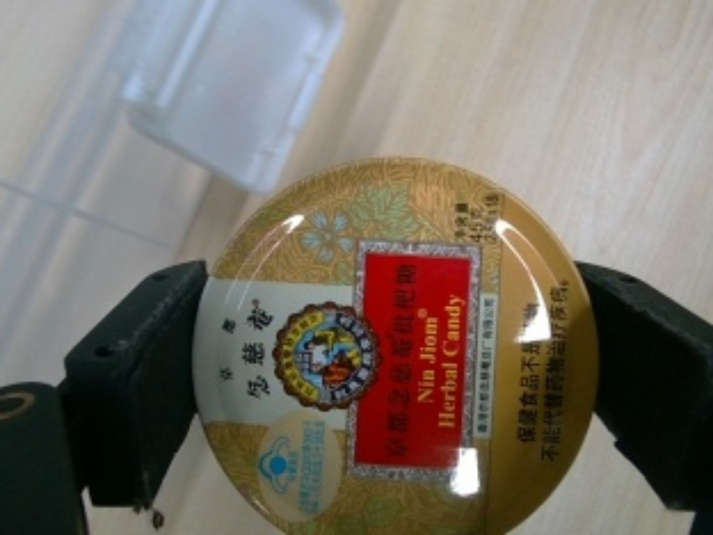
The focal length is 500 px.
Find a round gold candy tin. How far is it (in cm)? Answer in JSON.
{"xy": [398, 350], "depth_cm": 8.0}
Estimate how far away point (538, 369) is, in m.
0.079
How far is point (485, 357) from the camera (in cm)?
7.9
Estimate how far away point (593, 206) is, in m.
0.210
